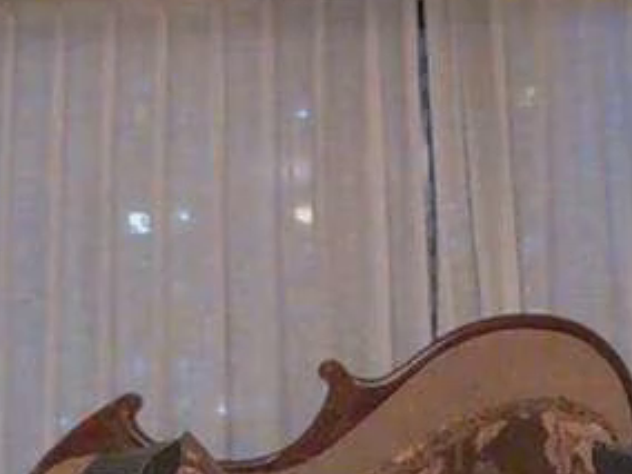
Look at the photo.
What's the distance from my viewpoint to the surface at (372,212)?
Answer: Somewhere near 10.0 feet.
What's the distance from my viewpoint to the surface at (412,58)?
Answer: Somewhere near 10.2 feet.
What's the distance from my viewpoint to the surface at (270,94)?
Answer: Somewhere near 10.3 feet.
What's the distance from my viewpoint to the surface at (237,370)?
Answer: Somewhere near 9.9 feet.
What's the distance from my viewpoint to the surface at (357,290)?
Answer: Somewhere near 9.9 feet.
